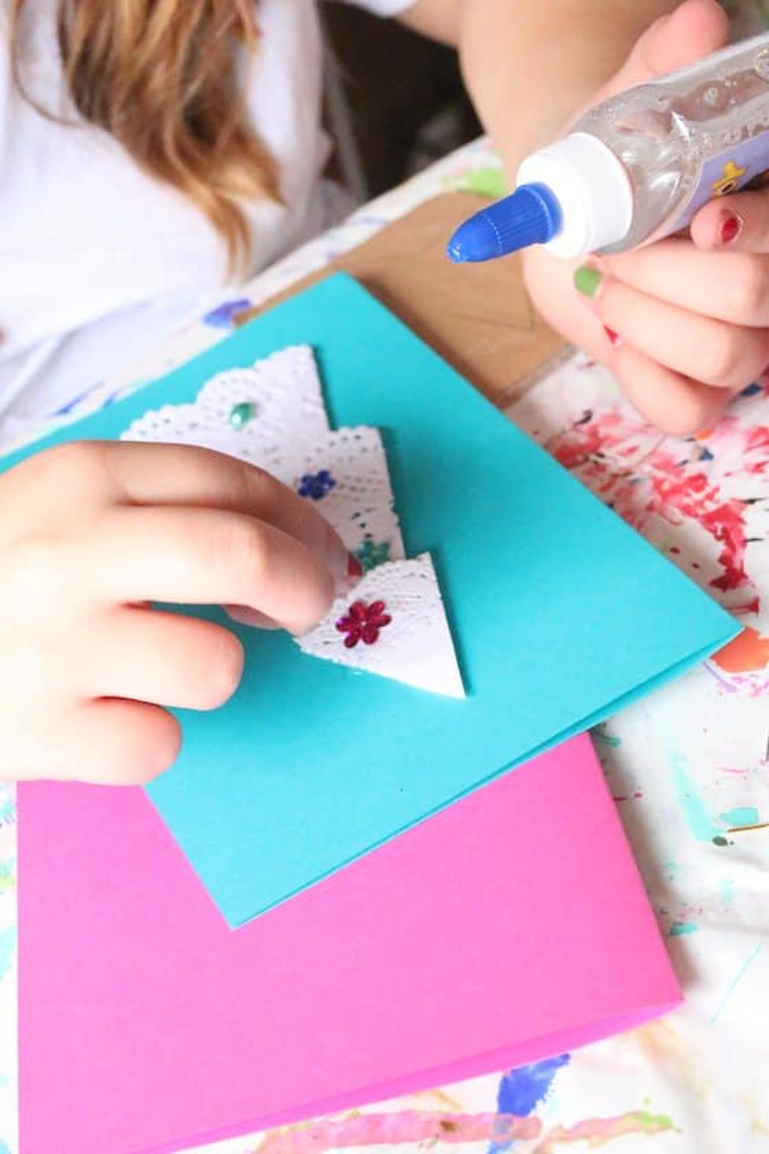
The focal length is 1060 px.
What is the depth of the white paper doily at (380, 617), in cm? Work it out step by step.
Opposite edges: (296, 641), (453, 641)
Real span ≈ 6.2 cm
Span in pixels = 453 - 296 = 157 px
Depth = focal length · real span / span in pixels = 1060 · 6.2 / 157 = 41.9 cm
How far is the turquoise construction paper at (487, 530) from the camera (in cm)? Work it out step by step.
Opposite edges: (174, 838), (667, 557)
Real span ≈ 21.4 cm
Span in pixels = √((667 - 174)² + (838 - 557)²) = 567 px
Depth = focal length · real span / span in pixels = 1060 · 21.4 / 567 = 40.0 cm
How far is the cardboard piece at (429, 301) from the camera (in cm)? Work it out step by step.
Opposite edges: (265, 305), (439, 196)
Real span ≈ 11.0 cm
Span in pixels = √((439 - 265)² + (305 - 196)²) = 205 px
Depth = focal length · real span / span in pixels = 1060 · 11.0 / 205 = 56.9 cm
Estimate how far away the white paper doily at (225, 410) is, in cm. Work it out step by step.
Opposite edges: (121, 439), (317, 366)
Real span ≈ 10.5 cm
Span in pixels = √((317 - 121)² + (439 - 366)²) = 209 px
Depth = focal length · real span / span in pixels = 1060 · 10.5 / 209 = 53.3 cm
